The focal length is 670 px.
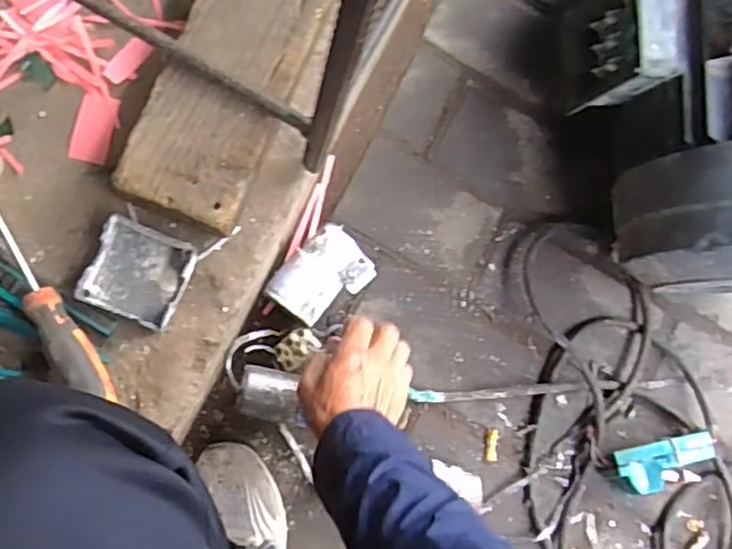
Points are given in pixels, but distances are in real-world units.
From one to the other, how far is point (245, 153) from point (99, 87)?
0.158 metres

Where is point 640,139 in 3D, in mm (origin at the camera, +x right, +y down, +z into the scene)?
(330, -163, 824)

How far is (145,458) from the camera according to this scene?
0.315 m

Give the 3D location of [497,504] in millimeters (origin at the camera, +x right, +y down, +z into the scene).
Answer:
(151, 266, 780)

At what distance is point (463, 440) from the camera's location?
2.565 feet

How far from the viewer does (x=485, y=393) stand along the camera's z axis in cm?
77.2

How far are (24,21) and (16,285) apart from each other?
22.7 cm

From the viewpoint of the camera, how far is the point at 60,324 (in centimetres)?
49.4

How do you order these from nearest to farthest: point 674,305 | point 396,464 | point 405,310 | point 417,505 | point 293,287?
point 417,505 → point 396,464 → point 293,287 → point 405,310 → point 674,305

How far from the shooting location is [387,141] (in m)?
0.800

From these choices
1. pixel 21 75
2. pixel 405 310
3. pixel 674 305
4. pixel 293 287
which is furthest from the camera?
pixel 674 305

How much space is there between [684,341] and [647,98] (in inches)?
11.95

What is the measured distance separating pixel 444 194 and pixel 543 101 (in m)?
0.180

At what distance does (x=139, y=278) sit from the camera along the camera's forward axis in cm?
54.7

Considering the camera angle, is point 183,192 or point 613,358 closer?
point 183,192

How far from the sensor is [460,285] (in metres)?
0.802

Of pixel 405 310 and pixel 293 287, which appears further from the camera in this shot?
pixel 405 310

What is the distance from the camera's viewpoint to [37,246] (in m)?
0.535

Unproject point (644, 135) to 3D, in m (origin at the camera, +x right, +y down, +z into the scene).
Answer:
(0.331, -0.167, 0.819)

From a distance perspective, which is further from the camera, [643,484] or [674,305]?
[674,305]

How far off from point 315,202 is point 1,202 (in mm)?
352

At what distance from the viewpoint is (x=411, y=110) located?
81.3 centimetres

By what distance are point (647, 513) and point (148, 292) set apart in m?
0.638
